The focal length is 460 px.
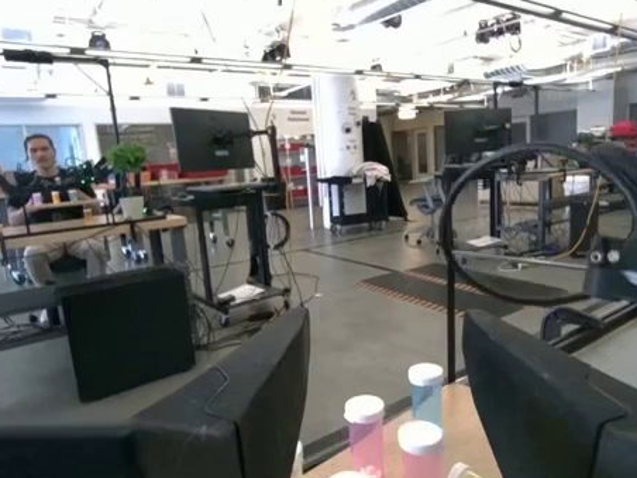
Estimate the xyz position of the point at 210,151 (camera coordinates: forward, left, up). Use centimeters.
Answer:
(228.6, 52.5, 42.8)

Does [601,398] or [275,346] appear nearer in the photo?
[601,398]

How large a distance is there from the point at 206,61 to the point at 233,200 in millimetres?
2333

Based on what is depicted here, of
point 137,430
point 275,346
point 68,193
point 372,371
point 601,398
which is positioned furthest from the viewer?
point 68,193

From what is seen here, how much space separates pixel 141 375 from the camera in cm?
241.9

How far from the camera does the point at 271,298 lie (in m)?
3.270

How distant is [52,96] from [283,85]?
2.054 m

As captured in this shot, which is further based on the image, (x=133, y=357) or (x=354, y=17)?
(x=354, y=17)

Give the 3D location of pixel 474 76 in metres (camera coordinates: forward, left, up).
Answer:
(4.708, -1.633, 1.695)

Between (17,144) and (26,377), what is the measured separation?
2314 millimetres

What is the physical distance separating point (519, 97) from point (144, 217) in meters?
4.051

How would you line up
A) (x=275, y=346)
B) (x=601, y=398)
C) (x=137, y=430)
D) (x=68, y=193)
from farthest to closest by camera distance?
(x=68, y=193) → (x=275, y=346) → (x=601, y=398) → (x=137, y=430)

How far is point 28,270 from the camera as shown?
2.908m

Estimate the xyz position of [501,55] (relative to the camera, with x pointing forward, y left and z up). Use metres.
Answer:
(4.667, -1.904, 1.909)

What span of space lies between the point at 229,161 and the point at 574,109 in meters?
4.021

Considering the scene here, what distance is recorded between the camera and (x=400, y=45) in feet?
15.094

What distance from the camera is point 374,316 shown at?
2813 mm

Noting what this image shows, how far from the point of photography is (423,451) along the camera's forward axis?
0.871ft

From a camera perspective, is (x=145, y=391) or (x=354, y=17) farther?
(x=354, y=17)

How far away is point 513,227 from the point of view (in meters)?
3.659

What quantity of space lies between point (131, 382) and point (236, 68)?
10.376ft

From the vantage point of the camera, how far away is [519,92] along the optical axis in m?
4.716

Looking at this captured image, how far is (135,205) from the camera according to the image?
2504 millimetres
